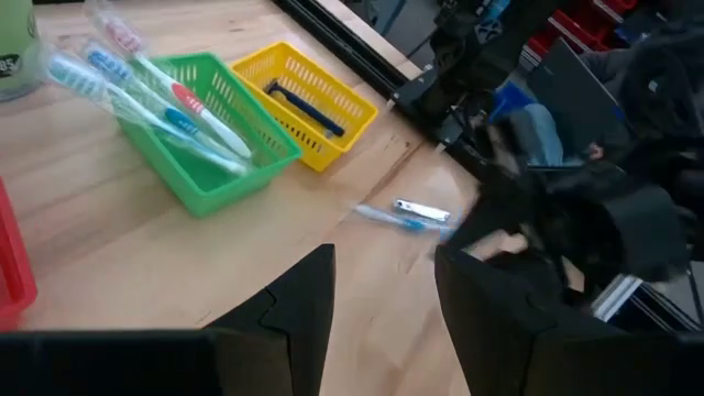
Which half of a non-mirrored copy of this photo contains the part of the green tray at <211, 87>, left or right? left
In photo terms, if a rope tied to the green tray at <211, 87> is pulled leftwards, does the green tray at <211, 87> move toward the centre or away from the centre? away from the centre
